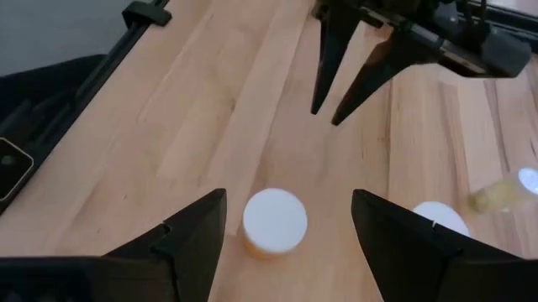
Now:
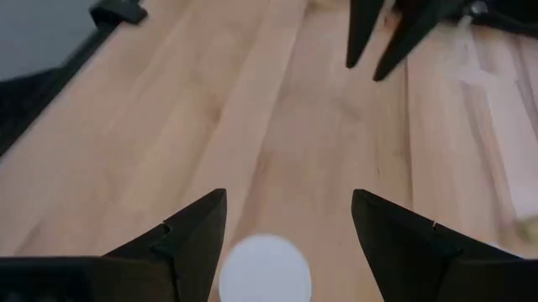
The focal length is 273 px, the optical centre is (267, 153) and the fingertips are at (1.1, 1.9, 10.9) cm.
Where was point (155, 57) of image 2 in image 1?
[180, 54]
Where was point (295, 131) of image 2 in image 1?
[296, 122]
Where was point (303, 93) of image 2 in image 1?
[303, 90]
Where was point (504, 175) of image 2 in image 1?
[465, 161]
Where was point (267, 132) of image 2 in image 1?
[273, 122]
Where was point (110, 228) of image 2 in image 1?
[151, 196]
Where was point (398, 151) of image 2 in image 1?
[379, 137]
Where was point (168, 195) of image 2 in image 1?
[196, 170]
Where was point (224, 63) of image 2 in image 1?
[237, 61]
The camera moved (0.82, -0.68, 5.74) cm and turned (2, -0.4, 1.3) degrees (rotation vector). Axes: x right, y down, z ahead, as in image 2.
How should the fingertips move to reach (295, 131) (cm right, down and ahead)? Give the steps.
Same point in image 1: (296, 122)
Lens distortion: small
Corrected for the turn = (296, 122) rotated by (-2, 0.4, -1.3) degrees = (297, 131)
Disparity in x = 297 - 295 = 2 px, too small to triangulate
Estimated depth ≈ 26.0 cm
Right of the camera = (x - centre x) × depth / focal length = (295 - 267) × 26.0 / 273 = 2.7 cm
Down from the camera = (y - centre y) × depth / focal length = (131 - 153) × 26.0 / 273 = -2.1 cm
Offset = (right, down, depth) - fingertips = (2.7, -2.1, 26.0) - (1.1, 1.9, 10.9) = (1.6, -4.0, 15.1) cm
Between the fingers? no
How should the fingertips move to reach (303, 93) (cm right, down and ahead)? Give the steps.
Same point in image 1: (303, 90)
Lens distortion: small
Corrected for the turn = (303, 90) rotated by (-2, 0.4, -1.3) degrees = (303, 99)
Disparity in y = 99 - 93 = 6 px, too small to triangulate
Estimated depth ≈ 28.5 cm
Right of the camera = (x - centre x) × depth / focal length = (303 - 267) × 28.5 / 273 = 3.8 cm
Down from the camera = (y - centre y) × depth / focal length = (93 - 153) × 28.5 / 273 = -6.3 cm
Offset = (right, down, depth) - fingertips = (3.8, -6.3, 28.5) - (1.1, 1.9, 10.9) = (2.7, -8.2, 17.6) cm
Between the fingers? no
